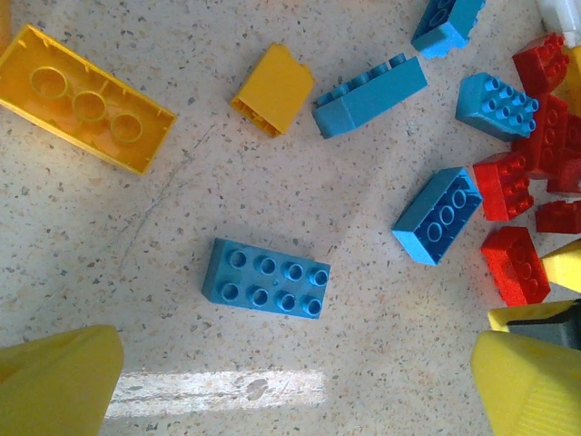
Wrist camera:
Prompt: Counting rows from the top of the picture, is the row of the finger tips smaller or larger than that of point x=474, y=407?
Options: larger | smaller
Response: smaller

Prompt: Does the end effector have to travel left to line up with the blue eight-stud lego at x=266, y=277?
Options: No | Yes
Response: Yes

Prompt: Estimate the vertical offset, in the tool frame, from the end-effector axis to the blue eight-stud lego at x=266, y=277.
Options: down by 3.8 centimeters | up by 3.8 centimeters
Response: down by 3.8 centimeters

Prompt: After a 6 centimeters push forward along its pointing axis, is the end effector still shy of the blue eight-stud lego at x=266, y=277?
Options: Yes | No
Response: Yes

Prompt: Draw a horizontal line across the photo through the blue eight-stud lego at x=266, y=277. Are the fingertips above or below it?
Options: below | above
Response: below

